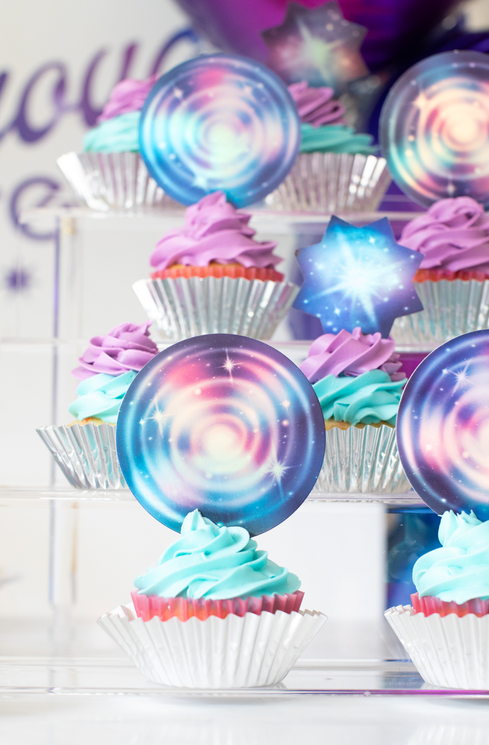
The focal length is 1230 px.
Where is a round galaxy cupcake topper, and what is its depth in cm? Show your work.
Position in the image: (221, 434)
Opposite edges: (117, 422), (324, 445)
Span in pixels = sqrt((324 - 117)^2 + (445 - 422)^2) = 208 px
Real span: about 8.2 cm
Depth = focal length * real span / span in pixels = 1230 * 8.2 / 208 = 48.5 cm
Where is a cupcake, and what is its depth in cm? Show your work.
Position in the image: (214, 612)
Opposite edges: (98, 619), (322, 614)
Span in pixels = sqrt((322 - 98)^2 + (619 - 614)^2) = 224 px
Real span: about 8.3 cm
Depth = focal length * real span / span in pixels = 1230 * 8.3 / 224 = 45.6 cm
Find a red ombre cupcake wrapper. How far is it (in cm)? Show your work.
Position in the image: (212, 606)
Opposite edges: (135, 608), (300, 602)
Span in pixels = sqrt((300 - 135)^2 + (608 - 602)^2) = 165 px
Real span: about 6.1 cm
Depth = focal length * real span / span in pixels = 1230 * 6.1 / 165 = 45.5 cm
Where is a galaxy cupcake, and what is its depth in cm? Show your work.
Position in the image: (218, 501)
Opposite edges: (212, 685), (223, 334)
Span in pixels = sqrt((223 - 212)^2 + (685 - 334)^2) = 351 px
Real span: about 13.8 cm
Depth = focal length * real span / span in pixels = 1230 * 13.8 / 351 = 48.4 cm
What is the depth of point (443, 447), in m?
0.486
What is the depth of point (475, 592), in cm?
45.6
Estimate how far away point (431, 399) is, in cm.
48.8
